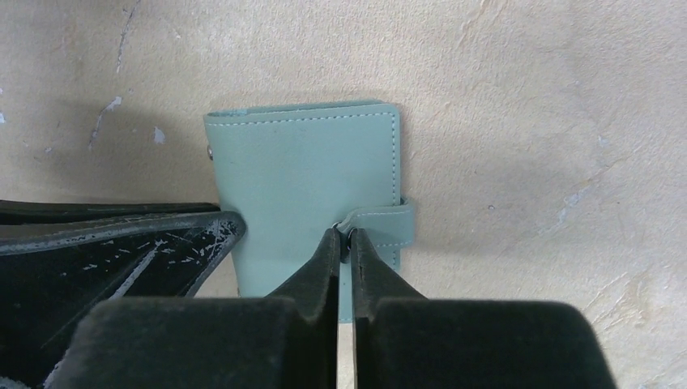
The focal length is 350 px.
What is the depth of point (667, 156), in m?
0.15
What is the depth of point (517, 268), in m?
0.17
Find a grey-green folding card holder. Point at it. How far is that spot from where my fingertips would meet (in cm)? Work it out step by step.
Where the fingertips would meet: pixel (346, 236), depth ≈ 15.0 cm
Grey-green folding card holder: pixel (306, 158), depth ≈ 14.5 cm
Ahead = object depth − fingertip depth = 14.5 − 15.0 = -0.5 cm
Right of the fingertips ≈ -1.6 cm
Down from the fingertips ≈ -3.2 cm
Distance = √(ahead² + right² + down²) = √((-0.5)² + (-1.6)² + (-3.2)²) = 3.6 cm
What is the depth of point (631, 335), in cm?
18.5
